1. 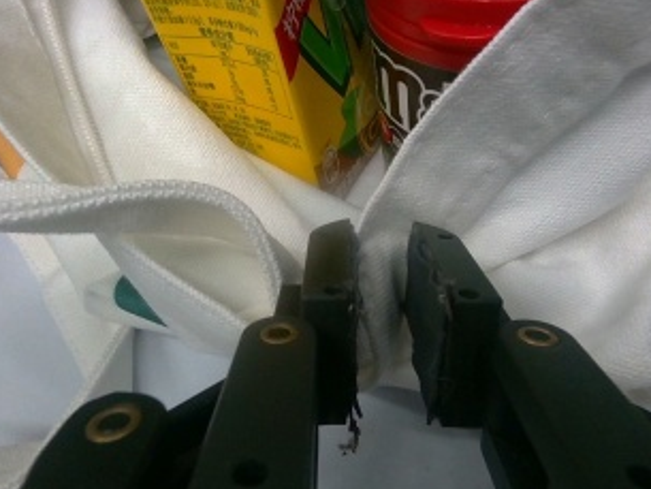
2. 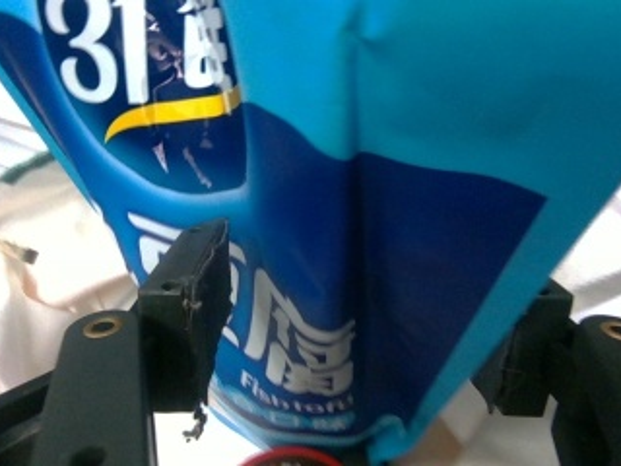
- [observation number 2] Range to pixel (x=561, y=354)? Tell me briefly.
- Maybe 7.3 centimetres.
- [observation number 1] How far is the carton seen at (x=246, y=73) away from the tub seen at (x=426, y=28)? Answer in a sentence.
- It's about 4.9 centimetres.
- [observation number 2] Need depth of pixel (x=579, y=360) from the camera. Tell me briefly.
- Close to 6.8 centimetres.
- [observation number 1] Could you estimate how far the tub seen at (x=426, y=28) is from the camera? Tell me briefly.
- Close to 9.2 centimetres.
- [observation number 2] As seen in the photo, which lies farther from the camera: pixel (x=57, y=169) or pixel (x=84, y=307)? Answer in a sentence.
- Pixel (x=84, y=307) sits farther back.
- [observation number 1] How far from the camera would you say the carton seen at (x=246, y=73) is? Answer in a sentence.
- I'd estimate 12.0 centimetres.
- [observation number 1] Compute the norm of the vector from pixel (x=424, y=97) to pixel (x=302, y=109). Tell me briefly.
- Somewhere around 3.4 centimetres.
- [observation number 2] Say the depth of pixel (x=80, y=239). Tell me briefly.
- Maybe 22.0 centimetres.
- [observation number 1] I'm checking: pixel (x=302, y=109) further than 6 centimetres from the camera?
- yes
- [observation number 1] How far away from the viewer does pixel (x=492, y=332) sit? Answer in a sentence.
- I'd estimate 7.1 centimetres.
